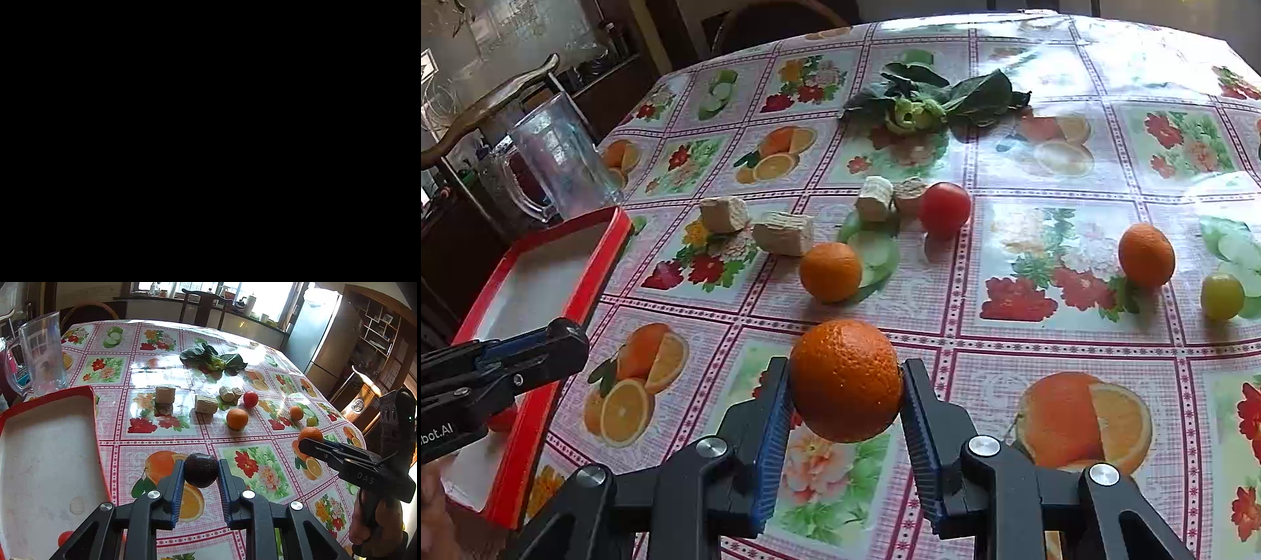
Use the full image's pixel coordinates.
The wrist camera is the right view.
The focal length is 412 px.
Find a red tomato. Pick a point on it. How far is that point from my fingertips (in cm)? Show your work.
Where the fingertips would meet: pixel (844, 378), depth ≈ 12.9 cm
Red tomato: pixel (944, 208), depth ≈ 23.4 cm
Forward = object depth - fingertip depth = 23.4 - 12.9 = 10.5 cm
Right of the fingertips ≈ 5.9 cm
Down from the fingertips ≈ -6.9 cm
Distance = √(forward² + right² + down²) = √(10.5² + 5.9² + (-6.9)²) = 13.9 cm
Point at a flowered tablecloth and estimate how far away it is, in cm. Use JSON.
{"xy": [1066, 338], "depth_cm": 17.7}
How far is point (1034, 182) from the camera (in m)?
0.260
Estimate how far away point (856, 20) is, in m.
1.460
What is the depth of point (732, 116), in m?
0.447
